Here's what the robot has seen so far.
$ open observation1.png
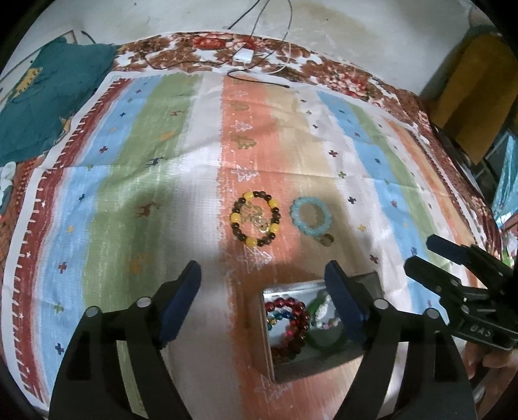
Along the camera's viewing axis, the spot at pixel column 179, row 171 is 28 centimeters out.
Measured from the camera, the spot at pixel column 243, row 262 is 24 centimeters away.
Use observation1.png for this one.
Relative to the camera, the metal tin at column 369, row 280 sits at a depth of 20 centimeters.
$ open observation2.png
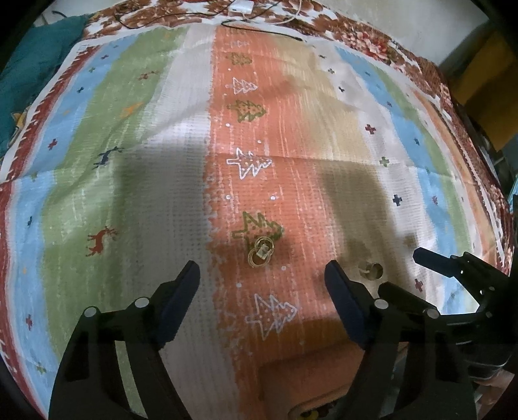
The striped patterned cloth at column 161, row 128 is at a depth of 17 centimeters.
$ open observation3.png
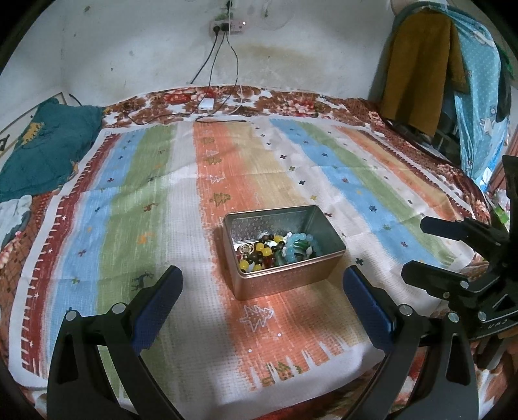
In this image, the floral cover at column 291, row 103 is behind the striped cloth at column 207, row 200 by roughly 57 centimeters.
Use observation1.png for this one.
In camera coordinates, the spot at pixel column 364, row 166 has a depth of 40 centimeters.
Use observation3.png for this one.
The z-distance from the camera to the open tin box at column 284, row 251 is 30 centimeters.
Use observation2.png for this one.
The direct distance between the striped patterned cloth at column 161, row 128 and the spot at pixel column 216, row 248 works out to 13 centimeters.
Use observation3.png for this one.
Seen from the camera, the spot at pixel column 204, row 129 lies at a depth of 61 centimeters.
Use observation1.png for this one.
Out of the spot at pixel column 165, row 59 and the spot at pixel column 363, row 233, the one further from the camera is the spot at pixel column 165, row 59.
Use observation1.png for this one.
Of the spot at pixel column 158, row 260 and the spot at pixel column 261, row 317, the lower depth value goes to the spot at pixel column 261, row 317.
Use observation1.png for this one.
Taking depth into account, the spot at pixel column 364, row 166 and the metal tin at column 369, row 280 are 29 centimeters apart.
